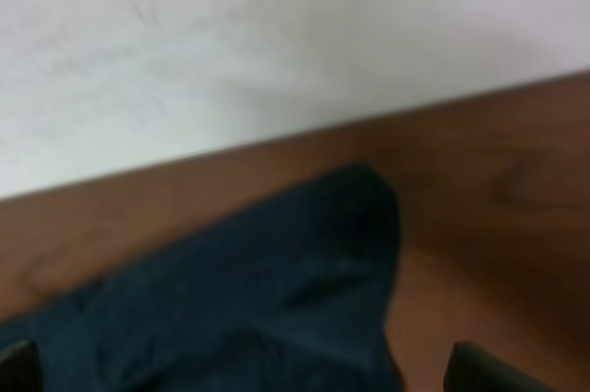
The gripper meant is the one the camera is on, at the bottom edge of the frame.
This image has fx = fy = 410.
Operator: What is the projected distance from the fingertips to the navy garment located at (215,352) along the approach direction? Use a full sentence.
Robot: Along the gripper's pointing direction, the navy garment located at (215,352) lies ahead of the fingertips by 186 mm.
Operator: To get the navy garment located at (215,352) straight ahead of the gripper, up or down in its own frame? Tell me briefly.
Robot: Go down.
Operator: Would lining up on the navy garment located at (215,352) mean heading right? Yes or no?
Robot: no
